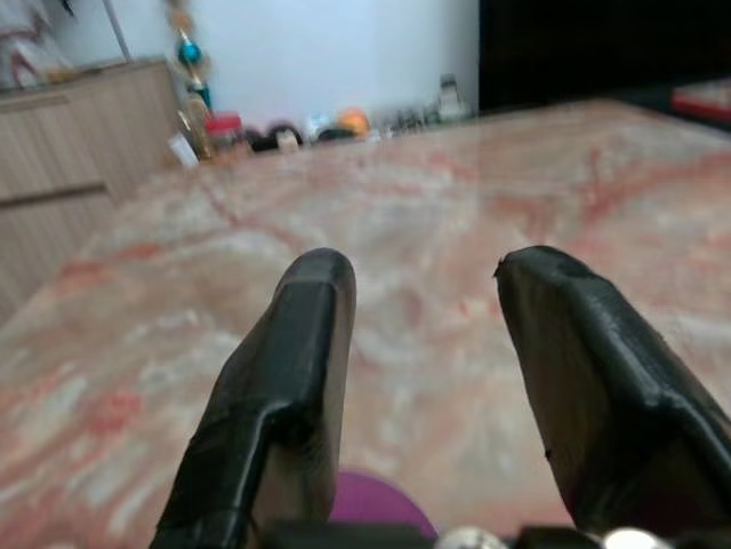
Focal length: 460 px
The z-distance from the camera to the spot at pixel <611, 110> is 84.8 cm.
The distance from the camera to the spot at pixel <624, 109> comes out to 84.7 cm.
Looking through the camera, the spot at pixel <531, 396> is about 8.8 cm away.
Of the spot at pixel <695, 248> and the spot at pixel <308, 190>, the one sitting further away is the spot at pixel <308, 190>.
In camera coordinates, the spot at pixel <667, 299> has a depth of 33.8 cm.
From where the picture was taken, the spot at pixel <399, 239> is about 48.0 cm away.
